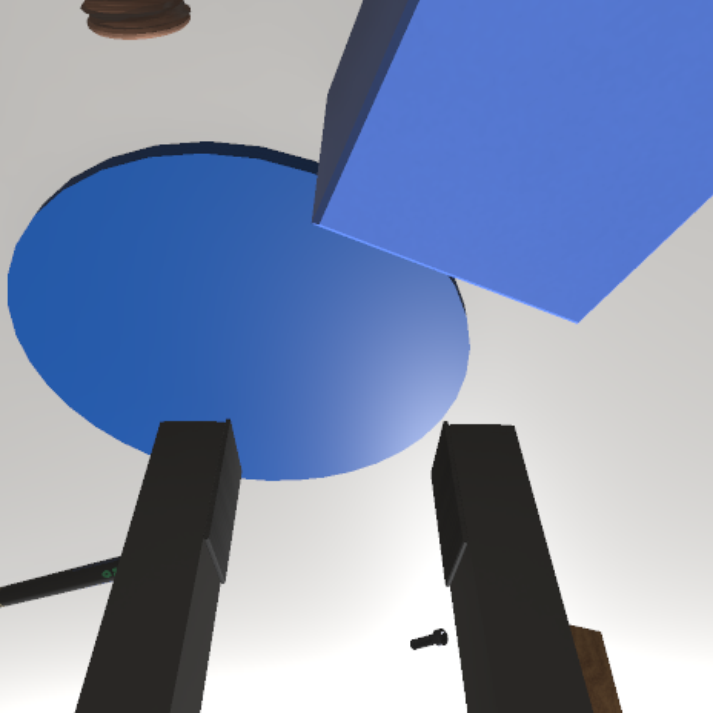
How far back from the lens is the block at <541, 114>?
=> 0.048 meters.
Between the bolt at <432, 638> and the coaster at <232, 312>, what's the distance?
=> 0.224 meters.
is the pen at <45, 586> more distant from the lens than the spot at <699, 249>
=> Yes.
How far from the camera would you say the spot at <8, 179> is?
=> 0.089 meters.
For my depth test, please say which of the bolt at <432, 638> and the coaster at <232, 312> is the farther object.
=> The bolt.
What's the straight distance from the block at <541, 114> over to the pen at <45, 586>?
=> 0.251 meters.
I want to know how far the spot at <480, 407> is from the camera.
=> 0.132 meters.
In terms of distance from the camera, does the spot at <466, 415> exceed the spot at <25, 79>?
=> Yes.
